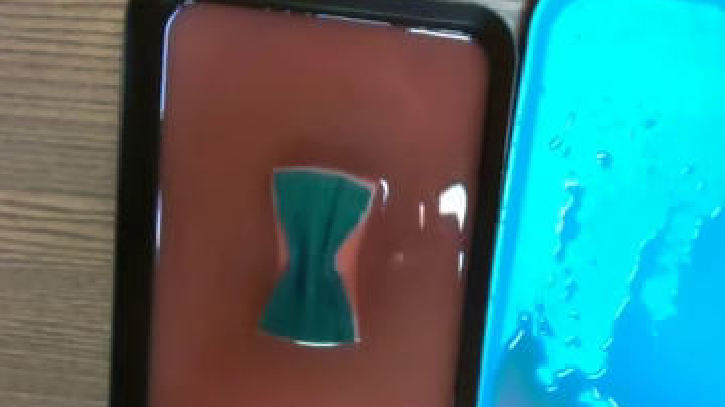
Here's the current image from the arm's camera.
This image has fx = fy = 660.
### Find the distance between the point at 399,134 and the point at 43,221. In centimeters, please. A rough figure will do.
Roughly 20 cm

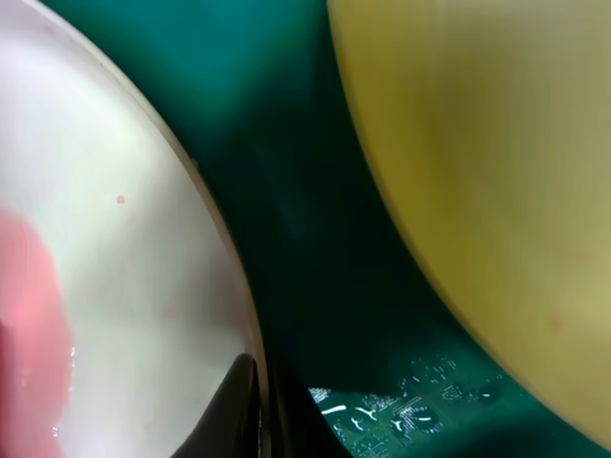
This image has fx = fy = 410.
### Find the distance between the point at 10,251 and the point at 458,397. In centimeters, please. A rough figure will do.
Roughly 12 cm

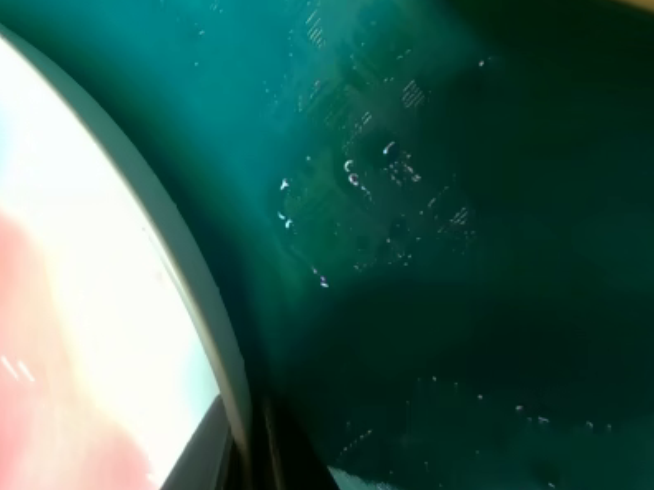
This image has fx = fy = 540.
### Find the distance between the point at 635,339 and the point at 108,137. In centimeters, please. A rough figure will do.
Roughly 9 cm

